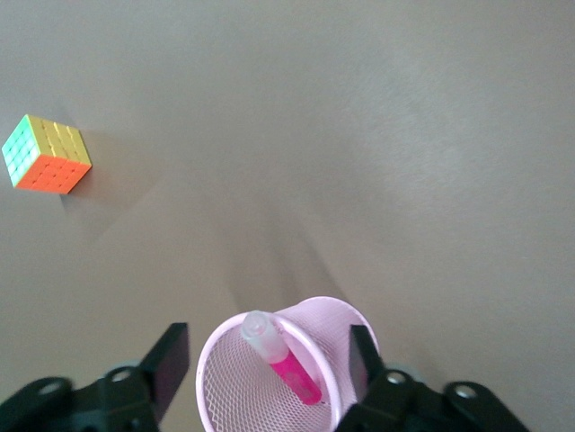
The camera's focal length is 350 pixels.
(1) need to line the fingers up with the coloured puzzle cube at (x=45, y=153), which way, left or right? Answer in a sentence.
Solution: From the hand's current position, the coloured puzzle cube at (x=45, y=153) is to the left.
(2) Quick check: fingertips to the coloured puzzle cube at (x=45, y=153), along the approach axis, how far in millimeters? Answer in a sentence.
Solution: Depth-wise, along the approach, the coloured puzzle cube at (x=45, y=153) lies in front of the fingers by 218 millimeters.
(3) how much to nudge the hand left or right for the pink marker at (x=260, y=333)
In millimeters, please. Answer in a sentence.
Solution: In the left-right direction, the pink marker at (x=260, y=333) is displaced from the claw by 4 millimeters to the left.
(4) According to the camera on the gripper, do we move up or down to point at the coloured puzzle cube at (x=45, y=153)? Answer in a sentence.
Solution: Judging by the wrist camera, the tool tip reaches alignment with the coloured puzzle cube at (x=45, y=153) by moving up.
